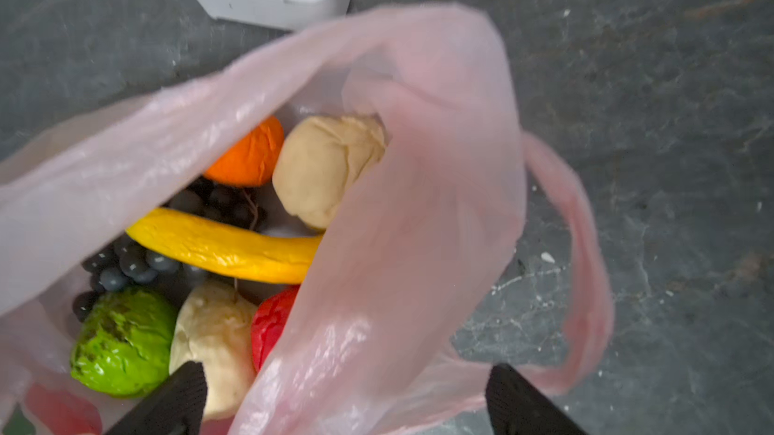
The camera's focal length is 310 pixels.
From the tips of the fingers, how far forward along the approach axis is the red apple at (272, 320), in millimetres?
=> About 77 mm
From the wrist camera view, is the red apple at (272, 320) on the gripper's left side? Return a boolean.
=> True
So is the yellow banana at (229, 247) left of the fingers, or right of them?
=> Left
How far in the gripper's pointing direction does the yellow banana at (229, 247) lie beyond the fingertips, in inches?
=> About 3.6 in
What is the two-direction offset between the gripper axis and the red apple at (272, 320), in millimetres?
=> 43 mm to the left, then 60 mm down
